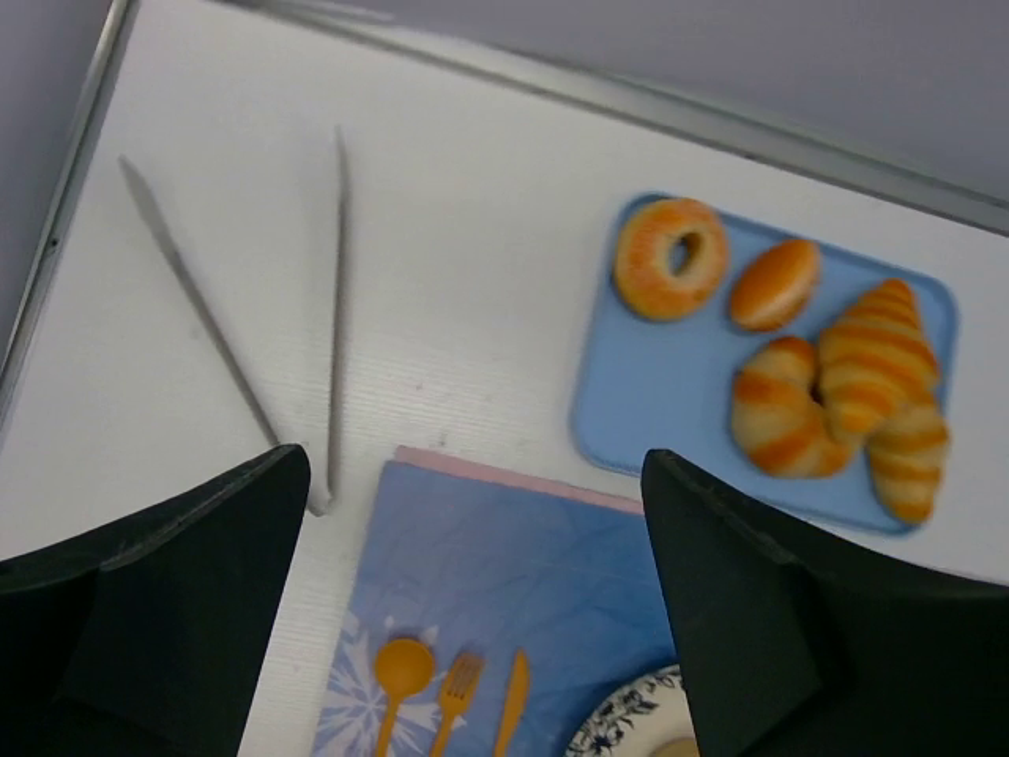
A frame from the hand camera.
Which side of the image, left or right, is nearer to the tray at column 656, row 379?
Right.
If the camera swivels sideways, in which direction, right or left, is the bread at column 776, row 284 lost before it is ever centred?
Left.
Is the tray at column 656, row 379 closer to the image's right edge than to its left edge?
Yes.
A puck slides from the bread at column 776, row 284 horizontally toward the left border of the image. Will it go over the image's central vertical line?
Yes.
